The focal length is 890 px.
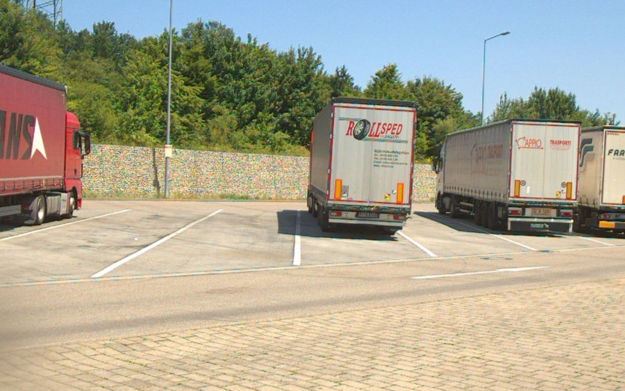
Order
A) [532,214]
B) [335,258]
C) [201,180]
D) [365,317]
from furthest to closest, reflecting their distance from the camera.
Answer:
[201,180]
[532,214]
[335,258]
[365,317]

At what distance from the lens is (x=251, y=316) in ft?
35.2

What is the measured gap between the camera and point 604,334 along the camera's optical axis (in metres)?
9.25

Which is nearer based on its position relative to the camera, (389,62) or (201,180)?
(201,180)

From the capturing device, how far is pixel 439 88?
71821 mm

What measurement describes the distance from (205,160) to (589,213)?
76.0 feet

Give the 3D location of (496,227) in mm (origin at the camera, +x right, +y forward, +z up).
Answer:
(7125, 34658, -1168)

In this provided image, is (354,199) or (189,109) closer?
(354,199)

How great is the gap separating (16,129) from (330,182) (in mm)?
8832

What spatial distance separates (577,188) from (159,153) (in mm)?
24367

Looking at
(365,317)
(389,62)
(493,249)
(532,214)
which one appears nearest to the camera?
(365,317)

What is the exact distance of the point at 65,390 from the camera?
6182 millimetres

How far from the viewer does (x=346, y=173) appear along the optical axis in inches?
1048

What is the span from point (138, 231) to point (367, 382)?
65.4 ft

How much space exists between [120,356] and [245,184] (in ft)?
150

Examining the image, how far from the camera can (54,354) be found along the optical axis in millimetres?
7243

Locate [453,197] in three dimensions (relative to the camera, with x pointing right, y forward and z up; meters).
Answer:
(6.79, 43.02, -0.11)

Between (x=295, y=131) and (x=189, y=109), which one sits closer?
(x=189, y=109)

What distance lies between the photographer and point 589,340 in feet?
28.9

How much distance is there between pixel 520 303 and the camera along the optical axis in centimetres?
1149

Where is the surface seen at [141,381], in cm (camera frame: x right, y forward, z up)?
(-124, 647, -128)

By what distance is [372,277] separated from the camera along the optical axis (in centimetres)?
1599

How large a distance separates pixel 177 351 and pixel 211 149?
46028mm
